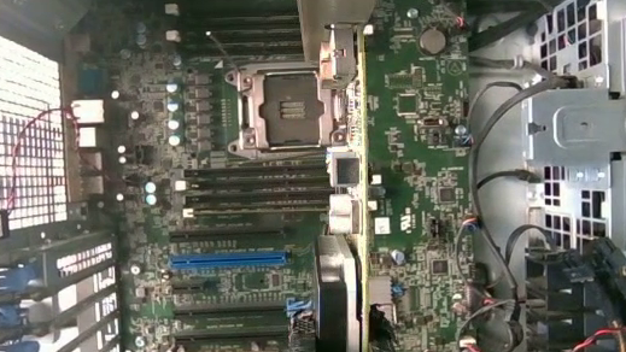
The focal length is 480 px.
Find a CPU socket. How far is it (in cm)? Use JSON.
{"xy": [288, 116], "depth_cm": 37.4}
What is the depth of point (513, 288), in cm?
35.8
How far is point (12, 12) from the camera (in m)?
0.261
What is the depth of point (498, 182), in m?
0.396
